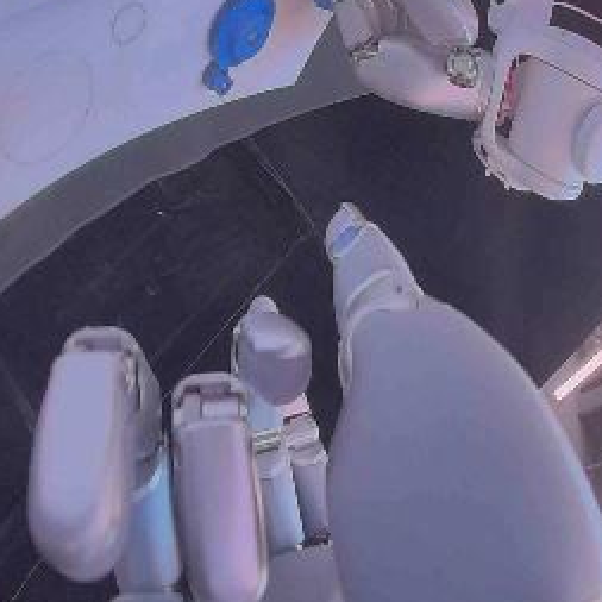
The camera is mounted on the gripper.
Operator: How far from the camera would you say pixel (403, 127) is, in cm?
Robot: Approximately 93.7 cm
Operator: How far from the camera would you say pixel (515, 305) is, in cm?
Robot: Approximately 98.7 cm
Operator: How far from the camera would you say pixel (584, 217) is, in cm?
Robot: Approximately 82.5 cm
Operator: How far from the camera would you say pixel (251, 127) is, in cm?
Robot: Approximately 40.4 cm
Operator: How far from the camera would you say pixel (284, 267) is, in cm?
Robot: Approximately 92.0 cm
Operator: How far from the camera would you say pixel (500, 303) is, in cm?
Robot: Approximately 100.2 cm
